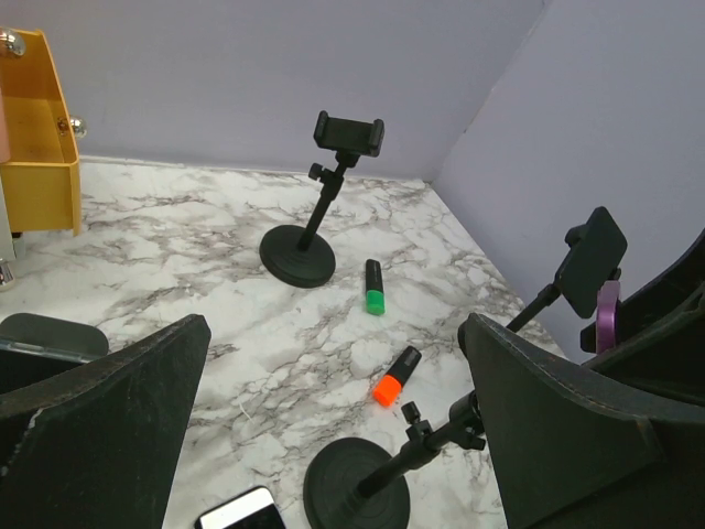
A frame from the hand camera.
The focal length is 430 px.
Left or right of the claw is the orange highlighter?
right
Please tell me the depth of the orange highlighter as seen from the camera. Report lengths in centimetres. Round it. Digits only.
52
